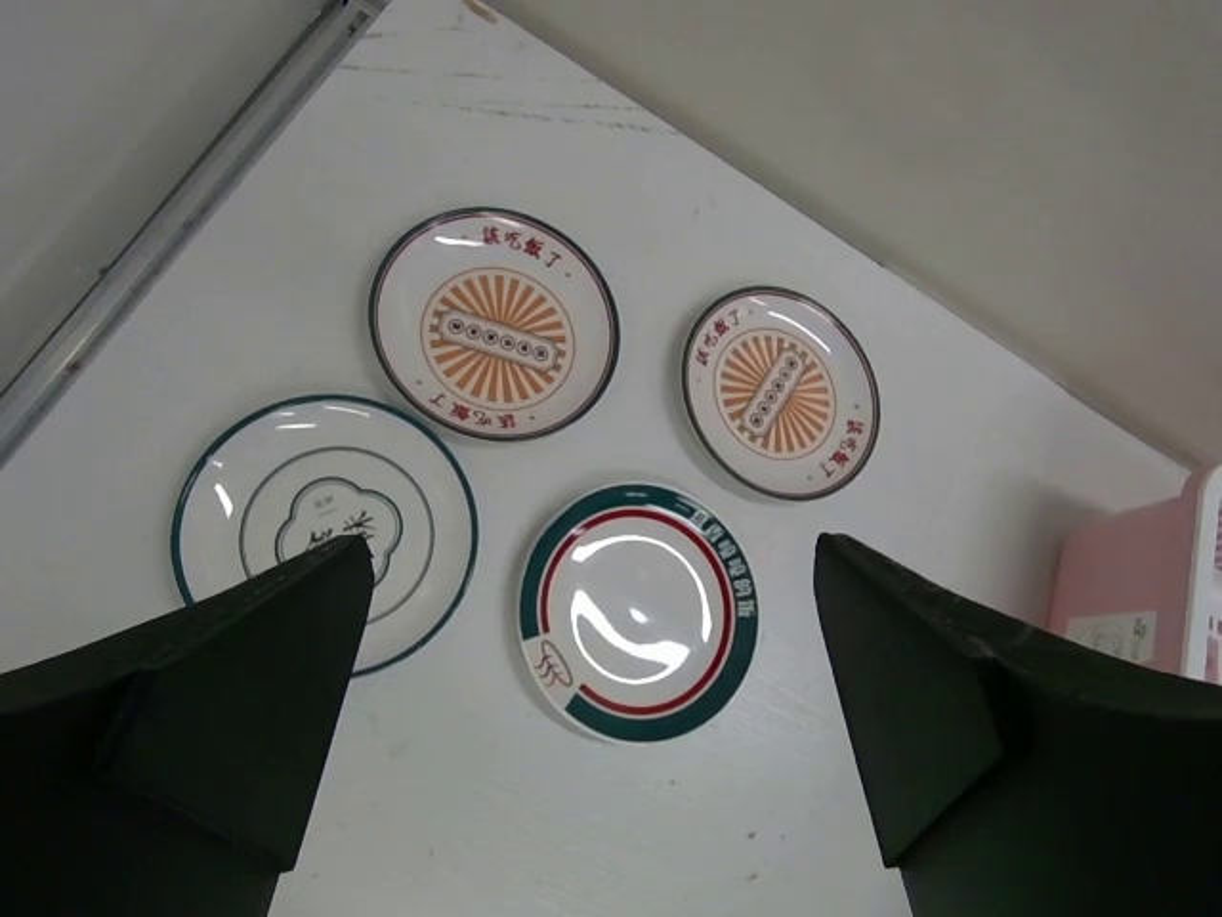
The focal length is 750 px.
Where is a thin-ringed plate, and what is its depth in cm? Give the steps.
Position in the image: (316, 469)
Edge pixels: (197, 464), (467, 580)
Size in the image = sqrt((467 - 197)^2 + (580 - 464)^2) = 294 px
Real size: about 18.1 cm
Depth = focal length * real size / size in the image = 750 * 18.1 / 294 = 46.2 cm
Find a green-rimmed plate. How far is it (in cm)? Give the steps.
Position in the image: (638, 621)
Edge pixels: (638, 484), (638, 740)
Size in the image = 740 - 484 = 256 px
Real size: about 17.5 cm
Depth = focal length * real size / size in the image = 750 * 17.5 / 256 = 51.3 cm
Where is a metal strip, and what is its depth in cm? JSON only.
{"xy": [333, 33], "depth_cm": 57.7}
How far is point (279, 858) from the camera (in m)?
0.110
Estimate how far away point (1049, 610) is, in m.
0.648
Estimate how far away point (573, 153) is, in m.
0.605
